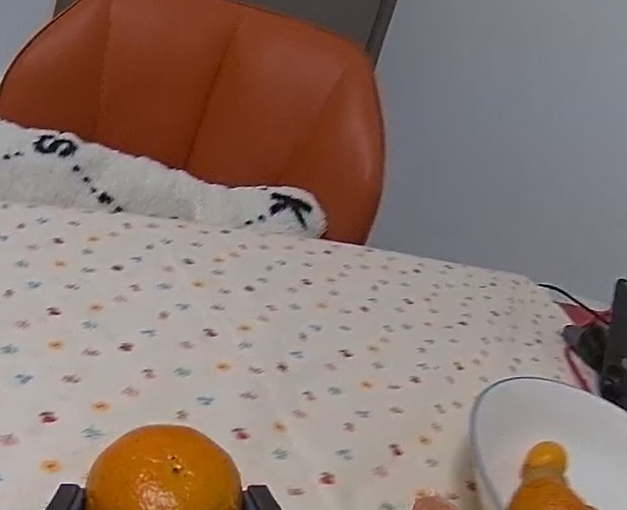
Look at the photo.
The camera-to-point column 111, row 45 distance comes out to 0.775 m.
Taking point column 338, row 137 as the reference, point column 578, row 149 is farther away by 0.450 m.
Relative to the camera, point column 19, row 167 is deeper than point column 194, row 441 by 0.524 m.
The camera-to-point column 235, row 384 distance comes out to 0.335 m.
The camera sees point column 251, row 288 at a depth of 0.440 m.
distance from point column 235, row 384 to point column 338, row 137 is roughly 0.495 m
